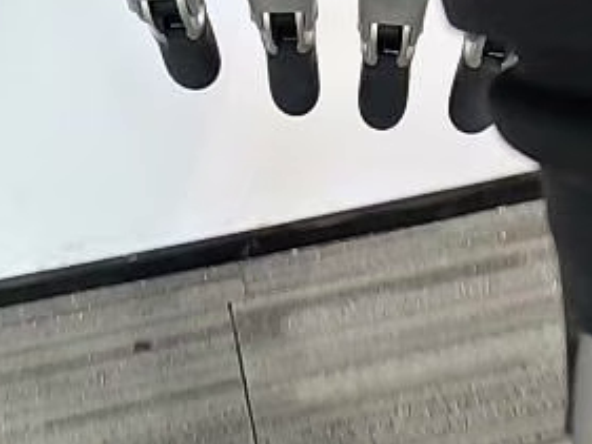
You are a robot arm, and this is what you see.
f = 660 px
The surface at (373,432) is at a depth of 22.4 in.
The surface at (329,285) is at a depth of 24.1 in.
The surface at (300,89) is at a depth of 7.3 in.
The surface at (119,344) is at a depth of 23.4 in.
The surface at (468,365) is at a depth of 23.1 in.
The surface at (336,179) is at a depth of 20.9 in.
